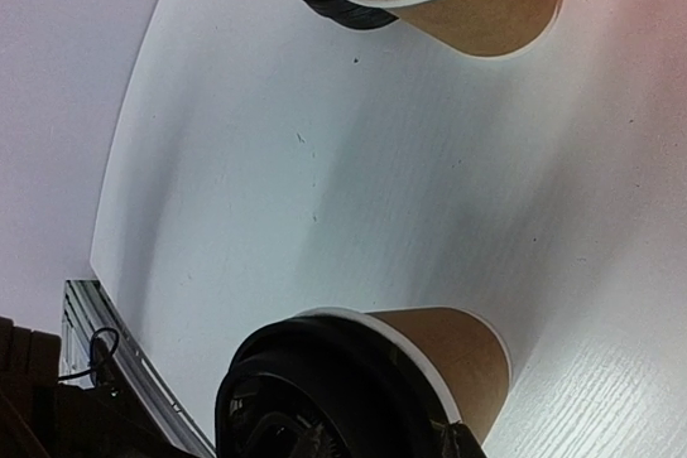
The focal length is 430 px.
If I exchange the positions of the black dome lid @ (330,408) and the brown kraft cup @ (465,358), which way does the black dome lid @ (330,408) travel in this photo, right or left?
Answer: right
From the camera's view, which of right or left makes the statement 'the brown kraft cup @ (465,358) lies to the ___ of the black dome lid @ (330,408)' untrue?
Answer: left
